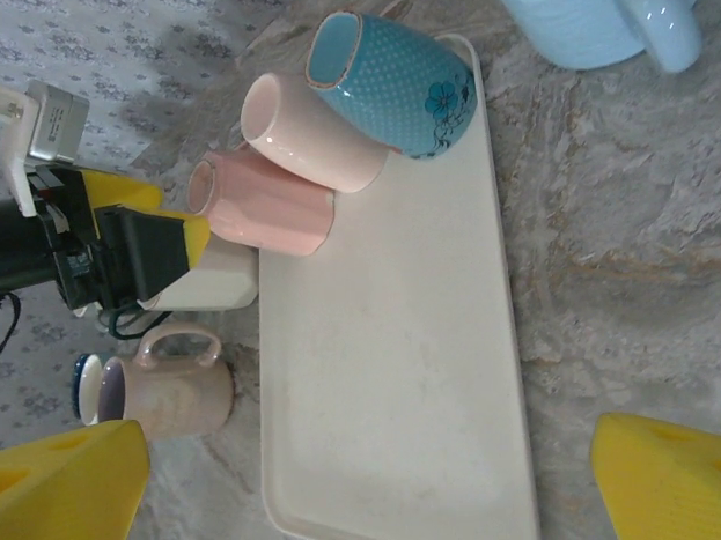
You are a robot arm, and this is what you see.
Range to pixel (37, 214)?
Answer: 10.5 in.
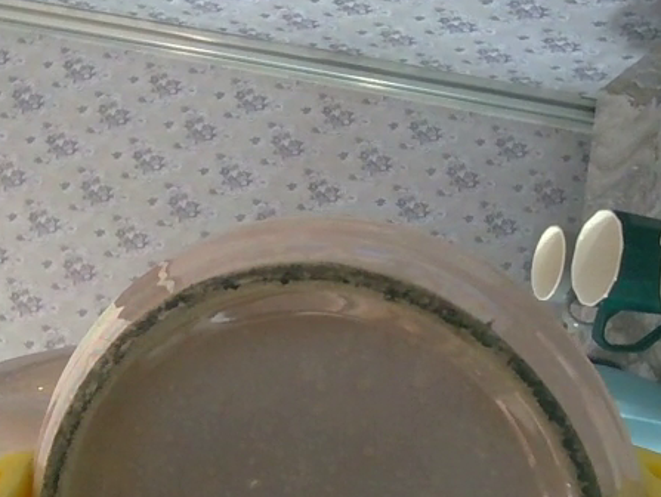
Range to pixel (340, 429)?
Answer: 2.9 in.
